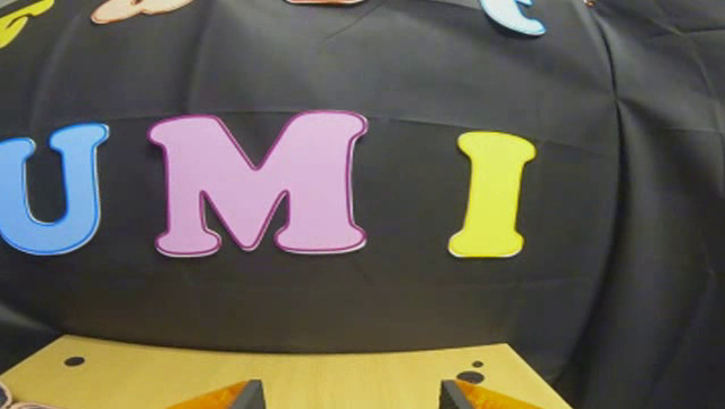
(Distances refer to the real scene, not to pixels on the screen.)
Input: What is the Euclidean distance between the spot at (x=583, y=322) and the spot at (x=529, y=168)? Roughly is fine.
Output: roughly 50 cm
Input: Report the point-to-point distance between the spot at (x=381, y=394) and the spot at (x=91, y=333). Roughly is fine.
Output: roughly 70 cm
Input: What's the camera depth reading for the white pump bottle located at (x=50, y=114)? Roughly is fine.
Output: I'd need a view that shows the white pump bottle, and this one doesn't.
